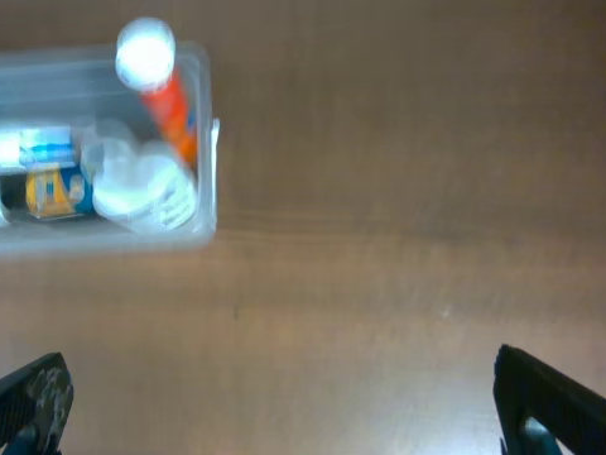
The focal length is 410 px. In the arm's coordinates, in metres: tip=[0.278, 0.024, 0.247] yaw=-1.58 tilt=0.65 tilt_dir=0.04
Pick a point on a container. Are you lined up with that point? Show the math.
Container: at (59, 84)
Going straight down, the gripper lands at: (276, 335)
Offset right in the image ≈ -0.166 m
Offset up in the image ≈ 0.187 m
Image right, in the arm's axes = (cos(yaw), sin(yaw)) = (cos(-1.58), sin(-1.58)) = (-0.009, -1.000)
Image up, in the arm's axes = (-sin(yaw), cos(yaw)) = (1.000, -0.009)
Move = offset right × image right + offset up × image up = -0.166 × (-0.009, -1.000) + 0.187 × (1.000, -0.009) = (0.188, 0.164) m
Goal = tip + move = (0.278, 0.024) + (0.188, 0.164) = (0.466, 0.188) m
Length of the move = √(0.188² + 0.164²) = 0.249 m
Lined up (within 0.02 m)? 0.249 ≥ 0.02, so no
